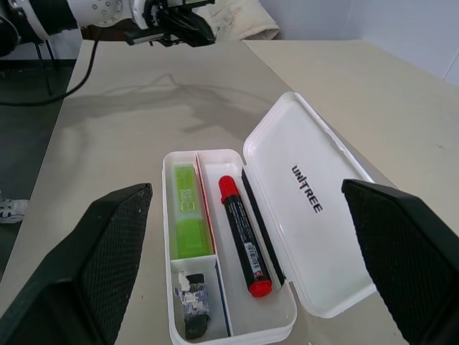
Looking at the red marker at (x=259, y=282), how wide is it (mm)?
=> 17 millimeters
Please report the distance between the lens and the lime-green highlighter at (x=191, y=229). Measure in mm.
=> 239 millimeters
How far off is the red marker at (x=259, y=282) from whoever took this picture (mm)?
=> 205 millimeters
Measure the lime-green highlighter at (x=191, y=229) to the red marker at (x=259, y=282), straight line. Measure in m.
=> 0.070 meters
